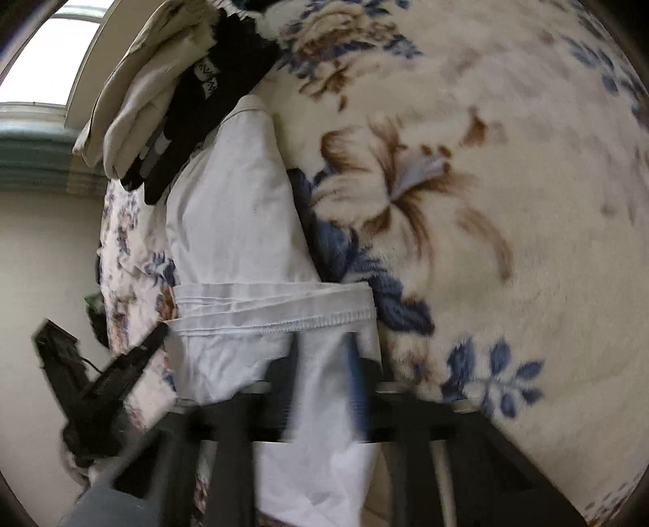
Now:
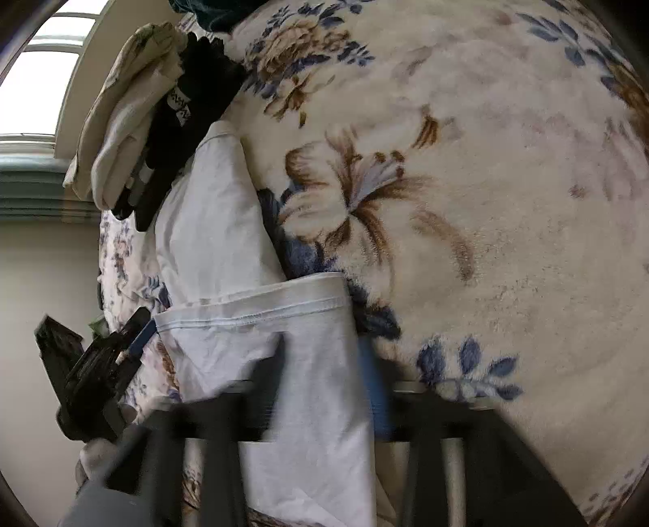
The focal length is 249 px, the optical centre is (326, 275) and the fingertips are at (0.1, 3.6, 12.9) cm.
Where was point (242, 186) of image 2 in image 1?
[272, 162]
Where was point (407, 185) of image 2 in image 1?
[452, 181]
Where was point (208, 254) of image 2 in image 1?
[227, 230]
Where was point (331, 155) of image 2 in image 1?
[373, 141]
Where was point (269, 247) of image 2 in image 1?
[298, 229]
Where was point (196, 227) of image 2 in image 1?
[215, 201]
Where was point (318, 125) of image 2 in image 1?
[360, 110]
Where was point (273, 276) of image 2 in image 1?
[301, 256]
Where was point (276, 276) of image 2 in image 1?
[305, 258]
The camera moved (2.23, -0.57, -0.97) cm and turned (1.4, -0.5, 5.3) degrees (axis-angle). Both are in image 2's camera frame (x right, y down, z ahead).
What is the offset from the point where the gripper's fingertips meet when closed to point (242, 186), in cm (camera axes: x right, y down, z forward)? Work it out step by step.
Match in image 1: (272, 162)
Lens distortion: too large to triangulate
Depth ≈ 19.5 cm
Right of the camera ≈ -7.2 cm
Down from the camera ≈ -7.6 cm
Offset = (right, down, depth) - fingertips = (-7.2, -7.6, 19.5) - (0.1, 3.6, 12.9) = (-7.3, -11.2, 6.6) cm
Between the fingers? no
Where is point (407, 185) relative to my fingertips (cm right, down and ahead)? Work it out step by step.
Match in image 1: (452, 181)
Lens distortion: too large to triangulate
Depth ≈ 13.6 cm
Right of the camera ≈ 4.8 cm
Down from the camera ≈ -5.4 cm
Offset = (right, down, depth) - fingertips = (4.8, -5.4, 13.6) - (0.1, 3.6, 12.9) = (4.7, -9.0, 0.7) cm
Between the fingers? no
